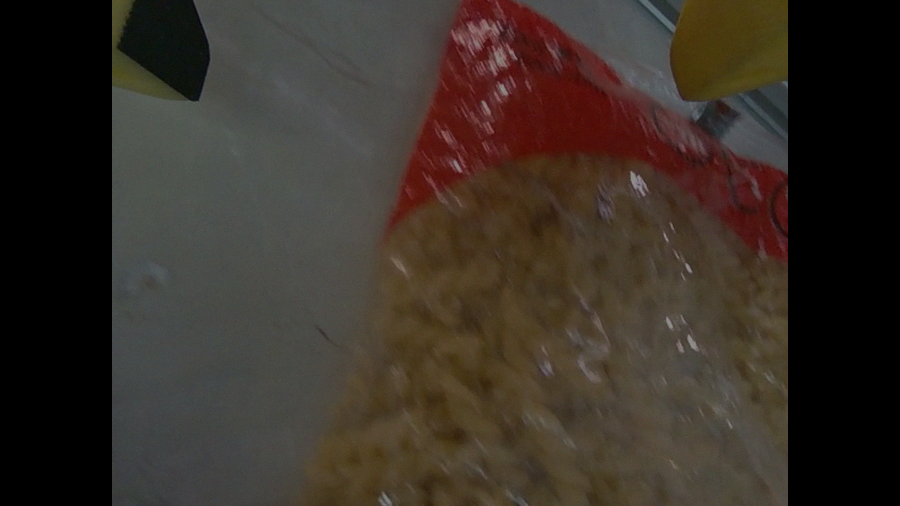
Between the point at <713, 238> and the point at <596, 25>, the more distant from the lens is the point at <596, 25>.
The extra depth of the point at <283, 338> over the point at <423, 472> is 0.025 m.
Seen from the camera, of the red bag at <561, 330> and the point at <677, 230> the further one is the point at <677, 230>.
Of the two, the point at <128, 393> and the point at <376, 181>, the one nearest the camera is the point at <128, 393>.
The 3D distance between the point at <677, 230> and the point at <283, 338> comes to 0.101 m.
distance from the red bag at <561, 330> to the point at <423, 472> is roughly 0.039 m
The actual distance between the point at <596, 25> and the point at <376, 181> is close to 0.098 m.
